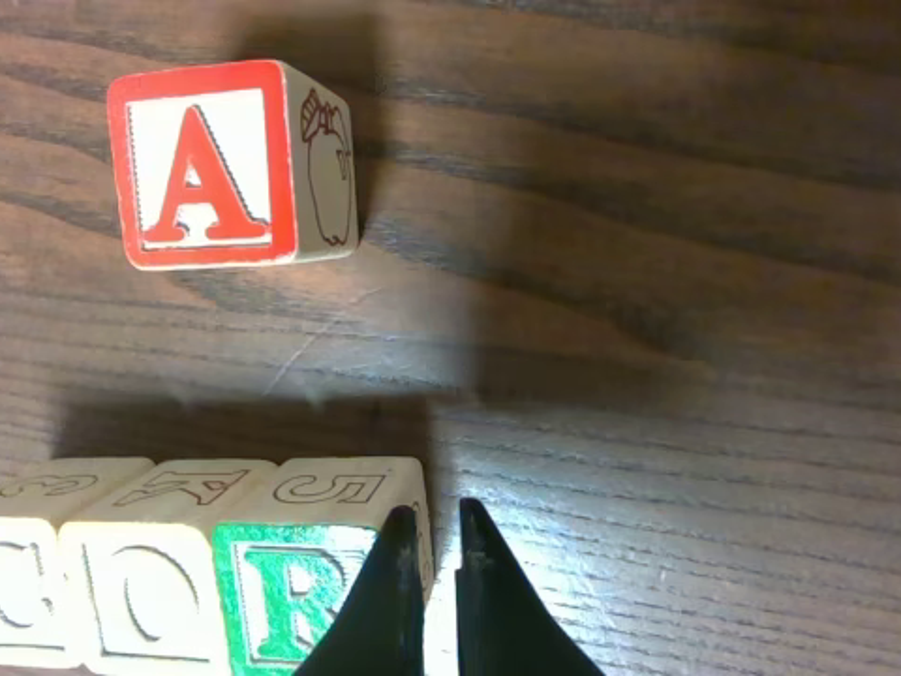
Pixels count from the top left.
Is the block at 231,130 sitting left or right of the fingertips? -> Left.
move needed by the fingertips to reach the cube at 149,629, gripper frame -> 5cm left, 2cm down and 0cm forward.
what's the forward distance to the block at 231,130 from the fingertips along the tool axis -> 2cm.
Up or down, in the image from the gripper's camera, to point the fingers at the block at 231,130? -> Up.
